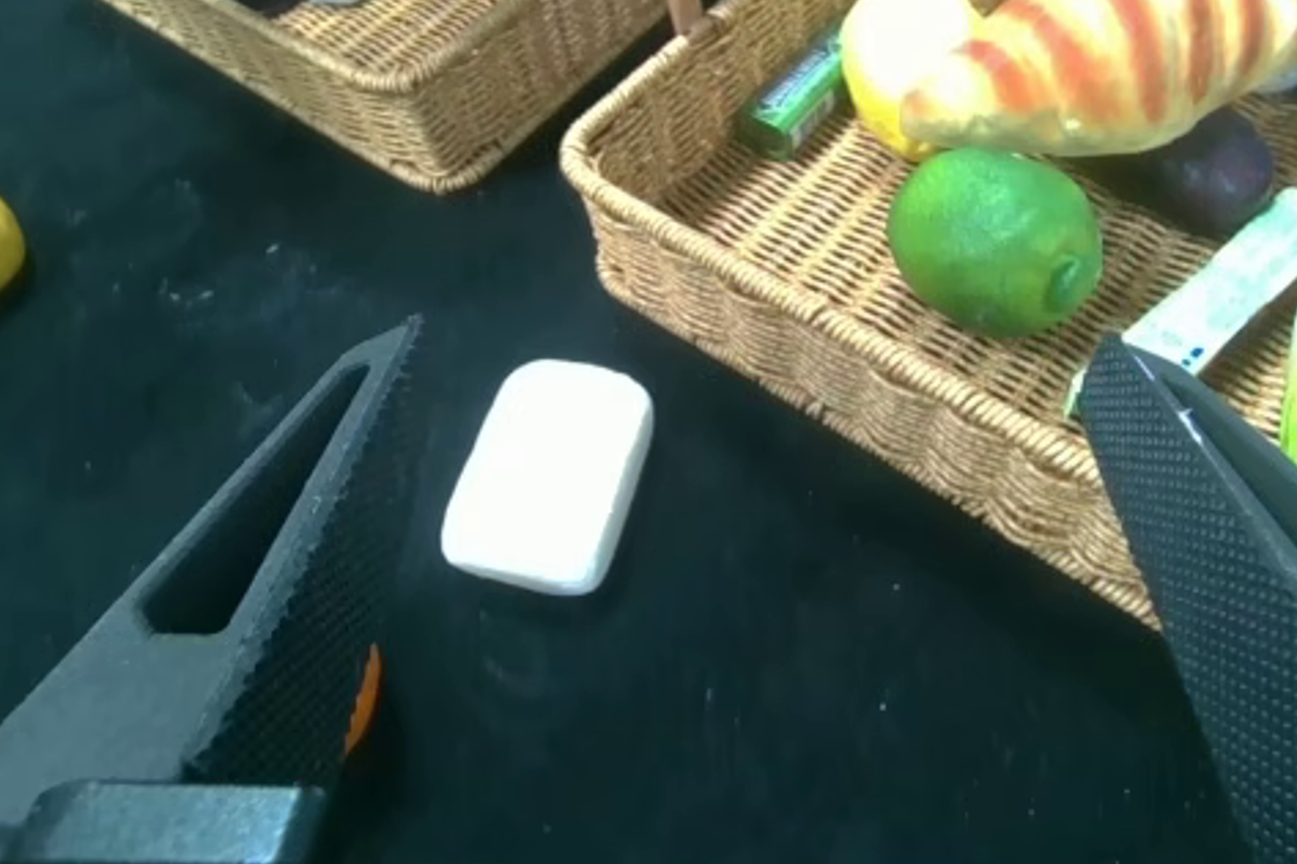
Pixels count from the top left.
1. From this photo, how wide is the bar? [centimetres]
Somewhere near 6.3 cm.
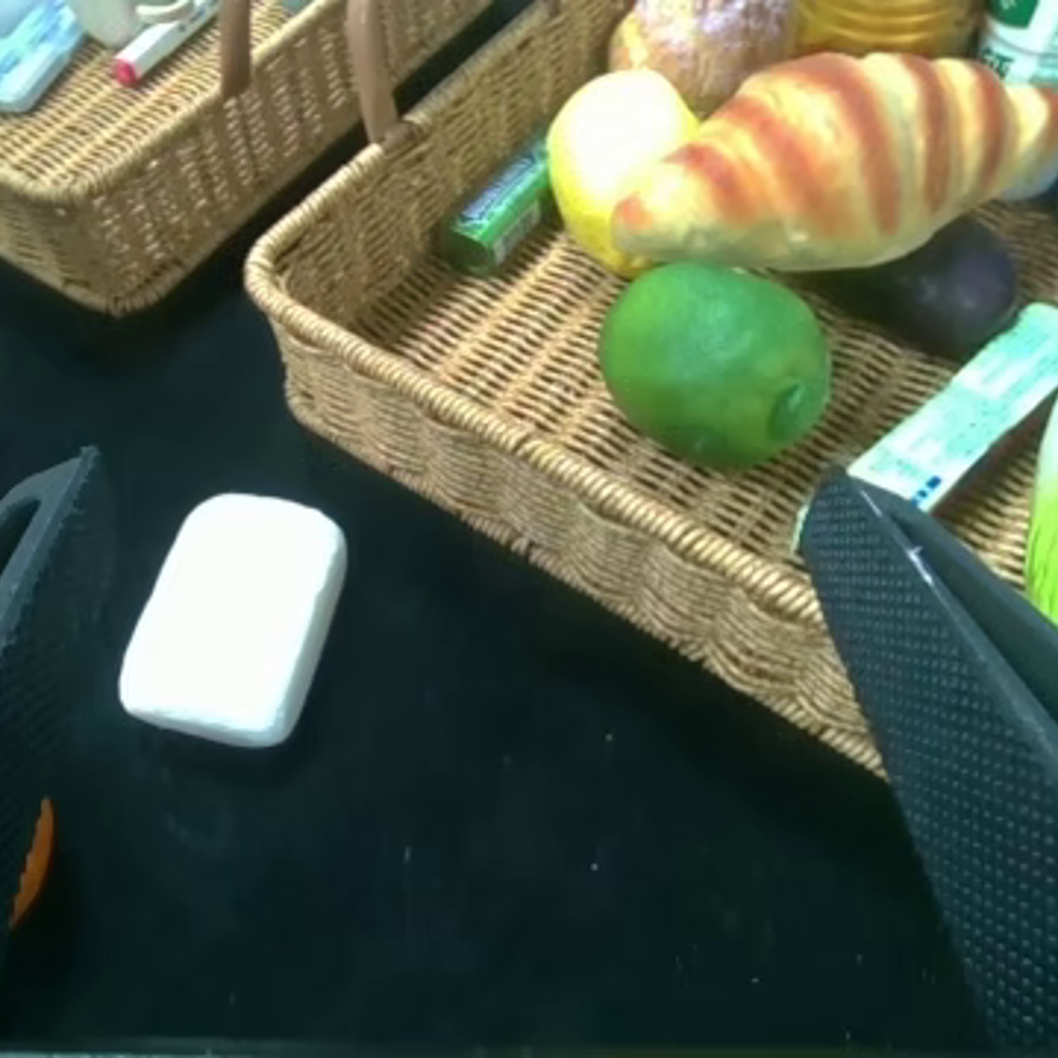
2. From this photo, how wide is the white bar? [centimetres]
Somewhere near 6.3 cm.
